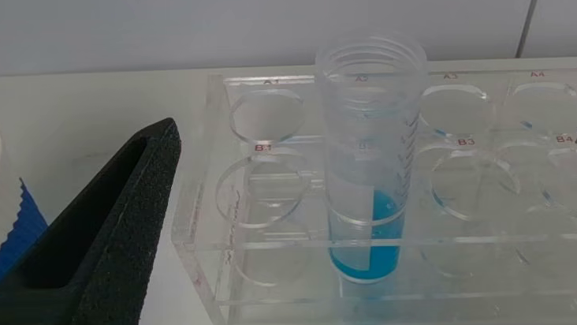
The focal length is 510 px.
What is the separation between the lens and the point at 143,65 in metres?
0.357

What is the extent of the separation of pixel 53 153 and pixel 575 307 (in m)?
0.294

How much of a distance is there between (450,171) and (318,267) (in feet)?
0.272

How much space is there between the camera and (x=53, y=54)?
1.149ft

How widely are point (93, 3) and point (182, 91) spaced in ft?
0.243

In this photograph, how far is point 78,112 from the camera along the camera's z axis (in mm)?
338

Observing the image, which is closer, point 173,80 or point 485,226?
point 485,226

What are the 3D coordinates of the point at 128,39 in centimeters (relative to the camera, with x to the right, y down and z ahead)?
(-10.3, -8.0, 34.0)

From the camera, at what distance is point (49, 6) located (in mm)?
322

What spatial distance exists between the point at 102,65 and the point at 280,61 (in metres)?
0.121

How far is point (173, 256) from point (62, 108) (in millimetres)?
144

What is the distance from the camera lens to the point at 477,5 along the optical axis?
0.307 metres

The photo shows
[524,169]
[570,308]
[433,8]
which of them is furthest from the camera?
[433,8]

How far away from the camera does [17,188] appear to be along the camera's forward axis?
0.198 metres

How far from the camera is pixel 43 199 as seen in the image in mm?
295

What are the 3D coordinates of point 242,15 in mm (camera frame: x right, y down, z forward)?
(-28, -93, 322)

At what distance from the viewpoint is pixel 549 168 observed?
24.9 cm

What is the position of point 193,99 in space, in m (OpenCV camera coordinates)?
(-0.061, -0.041, 0.339)

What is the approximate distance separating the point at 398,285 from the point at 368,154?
103 mm

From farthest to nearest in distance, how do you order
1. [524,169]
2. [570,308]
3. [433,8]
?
[433,8] → [524,169] → [570,308]

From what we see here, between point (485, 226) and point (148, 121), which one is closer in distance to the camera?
point (485, 226)

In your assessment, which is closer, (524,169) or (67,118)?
(524,169)

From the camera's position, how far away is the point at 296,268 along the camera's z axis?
9.61 inches
